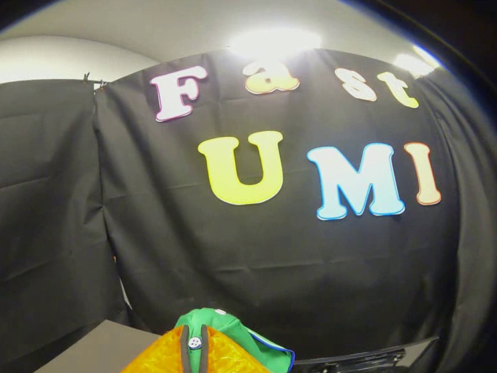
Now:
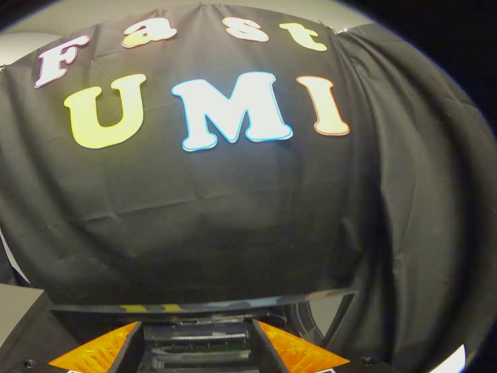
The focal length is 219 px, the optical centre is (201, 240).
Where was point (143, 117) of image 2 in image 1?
[282, 180]
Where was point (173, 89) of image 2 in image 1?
[309, 154]
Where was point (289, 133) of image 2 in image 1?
[401, 209]
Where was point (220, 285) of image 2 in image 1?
[324, 333]
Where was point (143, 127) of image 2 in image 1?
[282, 190]
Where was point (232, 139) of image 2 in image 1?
[359, 212]
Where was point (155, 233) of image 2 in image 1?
[283, 287]
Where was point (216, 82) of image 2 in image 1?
[345, 151]
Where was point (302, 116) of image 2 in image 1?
[408, 187]
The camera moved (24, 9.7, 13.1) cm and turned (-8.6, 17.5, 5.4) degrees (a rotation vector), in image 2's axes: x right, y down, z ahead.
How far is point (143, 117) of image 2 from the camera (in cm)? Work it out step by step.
In image 1: (282, 180)
Lens distortion: too large to triangulate
Depth by eye: about 61.6 cm
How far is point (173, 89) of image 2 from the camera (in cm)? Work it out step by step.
In image 1: (309, 154)
Lens distortion: too large to triangulate
Depth by eye: about 56.8 cm
